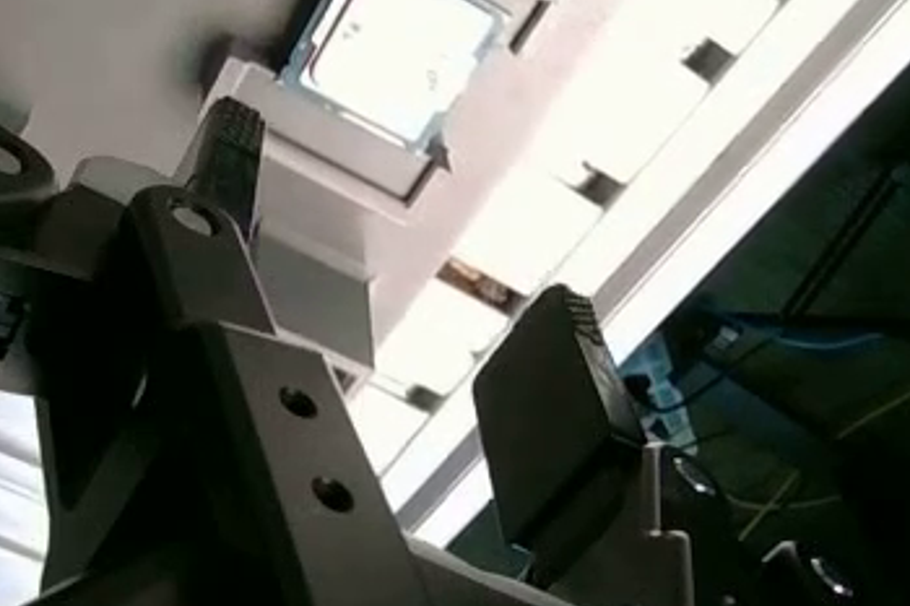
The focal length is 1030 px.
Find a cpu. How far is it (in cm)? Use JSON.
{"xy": [393, 40], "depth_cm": 22.1}
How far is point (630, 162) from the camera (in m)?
0.261
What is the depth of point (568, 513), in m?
0.133
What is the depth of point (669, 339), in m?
1.293
